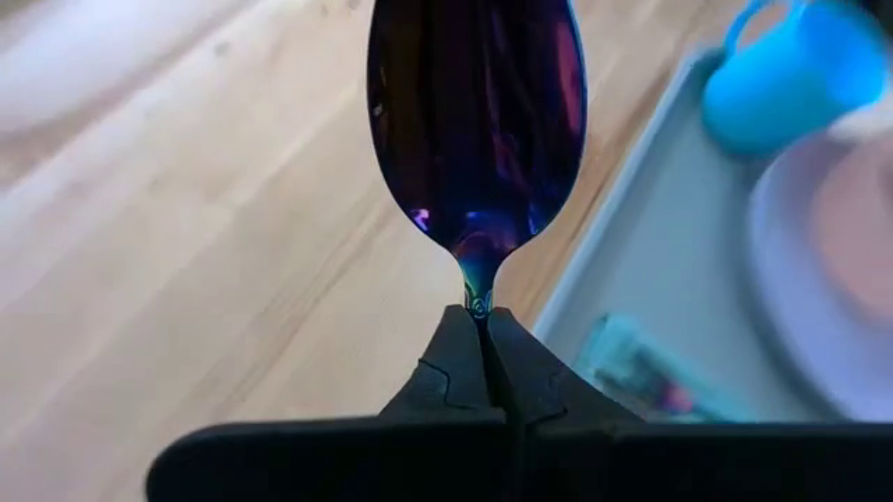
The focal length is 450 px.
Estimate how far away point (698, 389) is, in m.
0.304
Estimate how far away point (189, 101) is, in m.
0.255
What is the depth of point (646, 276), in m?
0.318
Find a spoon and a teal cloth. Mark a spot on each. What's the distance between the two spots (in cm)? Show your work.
Spoon: at (476, 82), depth: about 9.0 cm
Teal cloth: at (643, 377), depth: about 29.1 cm
Gap across the image: about 16.5 cm
Depth gap = 29.1 - 9.0 = 20.1 cm
Distance = sqrt(gap across the image^2 + depth gap^2) = sqrt(16.5^2 + 20.1^2) = 26.0 cm
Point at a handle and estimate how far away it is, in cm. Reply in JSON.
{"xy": [743, 21], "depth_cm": 37.8}
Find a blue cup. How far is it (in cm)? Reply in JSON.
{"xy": [786, 84], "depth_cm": 31.8}
